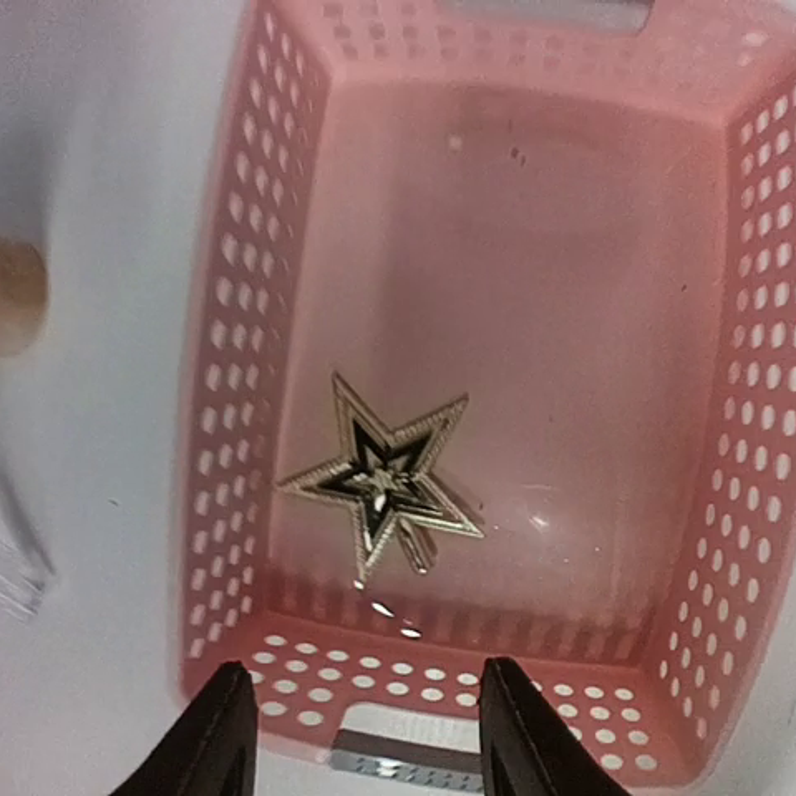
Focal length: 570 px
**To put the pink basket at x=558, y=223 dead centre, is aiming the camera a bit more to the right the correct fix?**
yes

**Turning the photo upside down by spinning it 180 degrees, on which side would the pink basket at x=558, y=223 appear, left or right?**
left

